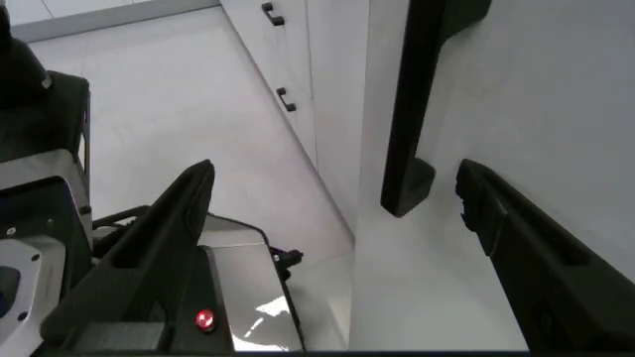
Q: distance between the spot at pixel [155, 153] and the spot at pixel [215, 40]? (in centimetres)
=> 73.3 centimetres
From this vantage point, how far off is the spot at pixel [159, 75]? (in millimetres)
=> 1480 millimetres
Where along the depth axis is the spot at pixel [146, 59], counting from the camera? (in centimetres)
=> 160.0 centimetres
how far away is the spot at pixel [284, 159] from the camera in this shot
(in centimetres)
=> 101.2 centimetres
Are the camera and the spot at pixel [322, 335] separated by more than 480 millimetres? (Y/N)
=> Y
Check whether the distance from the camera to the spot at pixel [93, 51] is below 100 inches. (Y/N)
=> Y
